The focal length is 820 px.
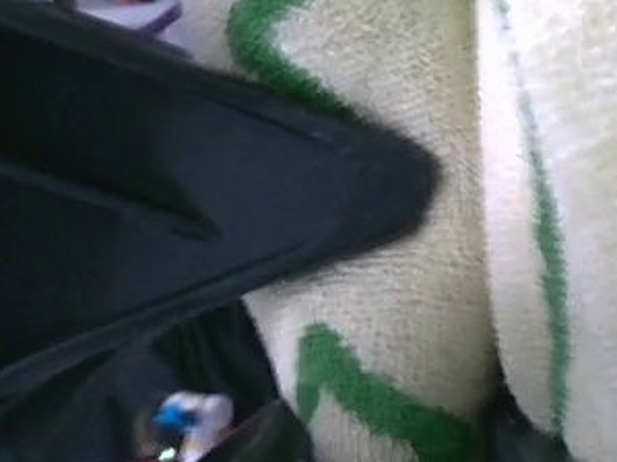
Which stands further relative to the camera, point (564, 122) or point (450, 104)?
point (450, 104)

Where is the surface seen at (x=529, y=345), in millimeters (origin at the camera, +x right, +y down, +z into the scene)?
(32, 16, 114)

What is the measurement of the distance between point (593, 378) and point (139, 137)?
8.0 cm

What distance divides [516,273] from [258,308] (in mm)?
48

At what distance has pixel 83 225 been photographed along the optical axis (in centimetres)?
14.0

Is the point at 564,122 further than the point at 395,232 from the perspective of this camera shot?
No

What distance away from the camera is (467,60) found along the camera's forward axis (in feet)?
0.392

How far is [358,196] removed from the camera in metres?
0.125

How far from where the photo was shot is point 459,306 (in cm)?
12.2

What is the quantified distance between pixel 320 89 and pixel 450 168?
0.023 meters

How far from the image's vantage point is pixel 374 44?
122 millimetres

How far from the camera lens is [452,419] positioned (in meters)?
0.126

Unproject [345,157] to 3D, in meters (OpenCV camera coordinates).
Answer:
(0.006, -0.011, 0.125)

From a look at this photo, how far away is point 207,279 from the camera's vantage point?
0.134 metres

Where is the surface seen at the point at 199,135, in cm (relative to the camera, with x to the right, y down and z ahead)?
(-1.7, -1.5, 13.3)

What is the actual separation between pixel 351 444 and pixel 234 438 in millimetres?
19

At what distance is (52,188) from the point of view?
13.8cm

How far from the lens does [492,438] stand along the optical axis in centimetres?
12.2

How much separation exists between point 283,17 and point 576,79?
50mm

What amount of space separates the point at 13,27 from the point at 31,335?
1.95 inches

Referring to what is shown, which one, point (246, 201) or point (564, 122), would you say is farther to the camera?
point (246, 201)
